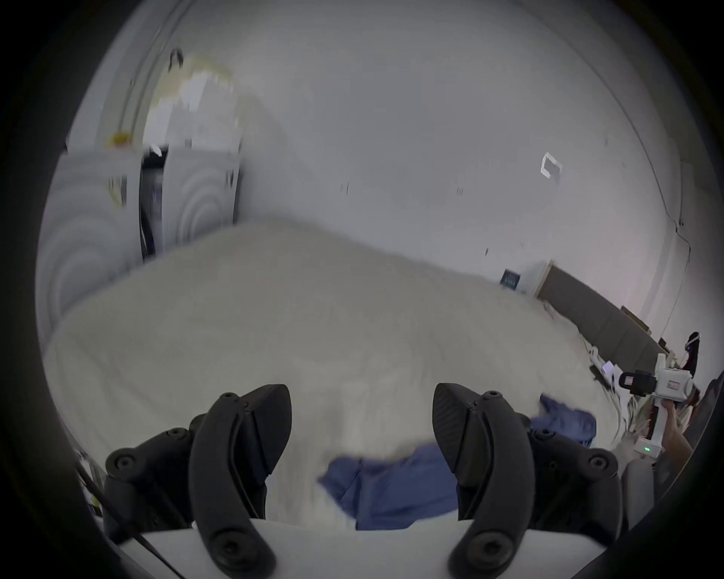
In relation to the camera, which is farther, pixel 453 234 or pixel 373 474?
pixel 453 234

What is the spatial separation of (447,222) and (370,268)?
682mm

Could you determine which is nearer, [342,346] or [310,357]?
[310,357]

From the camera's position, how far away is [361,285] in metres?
0.65

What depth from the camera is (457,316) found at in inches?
25.74

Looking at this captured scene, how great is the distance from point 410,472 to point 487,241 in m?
1.38

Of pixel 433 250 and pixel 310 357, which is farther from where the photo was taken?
pixel 433 250

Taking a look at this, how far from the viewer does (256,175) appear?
1047 mm

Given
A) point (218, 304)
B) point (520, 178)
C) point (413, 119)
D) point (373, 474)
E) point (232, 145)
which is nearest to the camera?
point (373, 474)

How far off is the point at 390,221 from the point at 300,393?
107.9 cm

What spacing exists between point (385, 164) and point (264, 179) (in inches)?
27.65

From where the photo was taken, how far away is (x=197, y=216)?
702 millimetres

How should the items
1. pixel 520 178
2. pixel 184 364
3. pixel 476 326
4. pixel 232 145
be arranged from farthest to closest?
pixel 520 178 → pixel 232 145 → pixel 476 326 → pixel 184 364

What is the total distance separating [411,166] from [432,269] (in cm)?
58.5

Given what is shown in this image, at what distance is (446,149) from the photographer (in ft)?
3.23

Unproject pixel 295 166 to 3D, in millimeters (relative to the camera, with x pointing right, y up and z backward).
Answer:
(-377, 696, -1037)

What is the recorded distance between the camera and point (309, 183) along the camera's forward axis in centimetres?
108.2

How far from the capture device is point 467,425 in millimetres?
68

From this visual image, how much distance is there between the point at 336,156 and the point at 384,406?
3.850 feet

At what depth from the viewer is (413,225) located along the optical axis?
3.912 feet

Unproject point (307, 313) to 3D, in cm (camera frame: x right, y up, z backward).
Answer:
(-11.8, -5.0, -45.2)

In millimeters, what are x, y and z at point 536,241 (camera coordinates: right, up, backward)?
(1281, 356, -1209)

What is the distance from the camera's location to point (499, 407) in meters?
0.07
